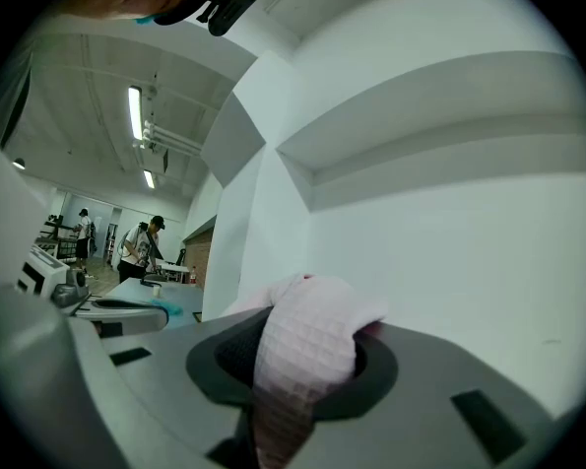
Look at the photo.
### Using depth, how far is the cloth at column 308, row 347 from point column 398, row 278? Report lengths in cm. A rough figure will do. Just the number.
26

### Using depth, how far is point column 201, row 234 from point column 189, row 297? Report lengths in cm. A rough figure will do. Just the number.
118

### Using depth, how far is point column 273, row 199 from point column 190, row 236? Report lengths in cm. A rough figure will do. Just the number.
303

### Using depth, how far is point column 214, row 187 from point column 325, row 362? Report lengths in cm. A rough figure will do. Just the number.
153

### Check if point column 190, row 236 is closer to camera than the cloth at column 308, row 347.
no

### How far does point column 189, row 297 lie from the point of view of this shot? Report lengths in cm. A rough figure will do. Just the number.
106

